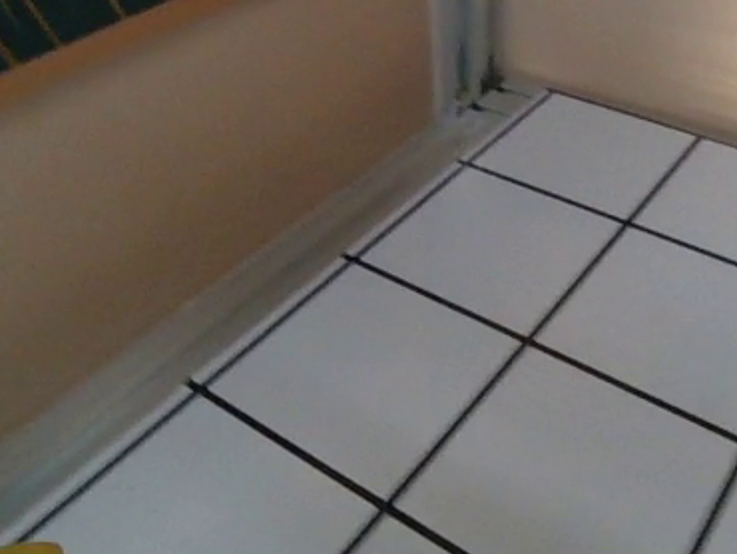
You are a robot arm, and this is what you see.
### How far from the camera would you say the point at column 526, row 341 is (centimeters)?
33.8

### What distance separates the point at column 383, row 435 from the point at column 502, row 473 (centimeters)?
4.9

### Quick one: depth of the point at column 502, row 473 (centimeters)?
28.8

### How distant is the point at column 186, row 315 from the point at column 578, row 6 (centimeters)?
31.1

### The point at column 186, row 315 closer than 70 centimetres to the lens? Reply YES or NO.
YES

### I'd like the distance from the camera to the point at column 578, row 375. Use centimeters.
32.0

